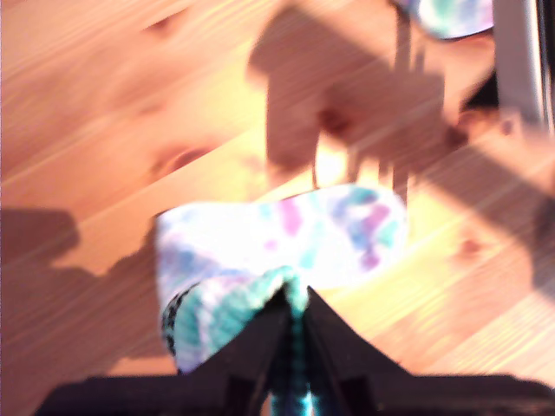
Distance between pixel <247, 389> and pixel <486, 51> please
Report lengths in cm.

That's roughly 34.3 cm.

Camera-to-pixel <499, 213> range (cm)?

Roughly 32.8 cm from the viewpoint.

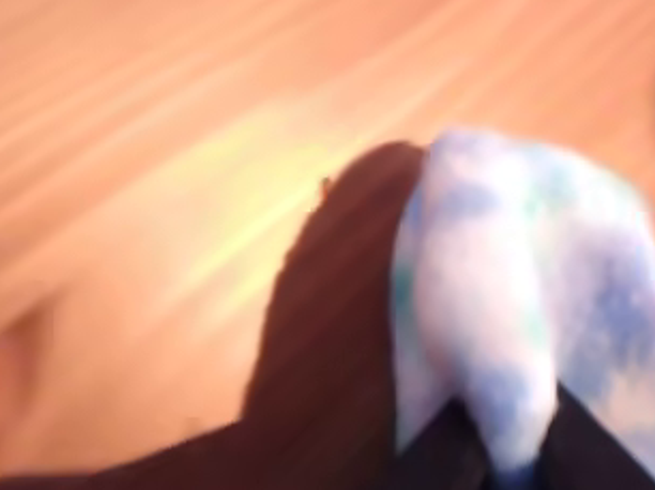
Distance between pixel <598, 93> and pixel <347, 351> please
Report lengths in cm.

That's roughly 6.5 cm.

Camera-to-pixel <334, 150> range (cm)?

Roughly 14.8 cm from the viewpoint.

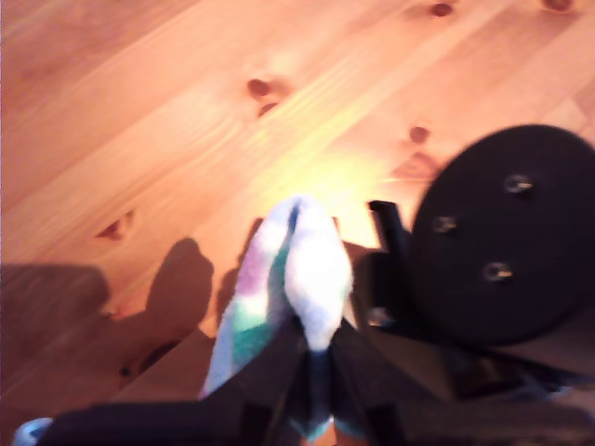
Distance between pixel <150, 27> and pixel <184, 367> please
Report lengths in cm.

That's roughly 24.3 cm.

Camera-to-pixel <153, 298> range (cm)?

Roughly 29.3 cm from the viewpoint.

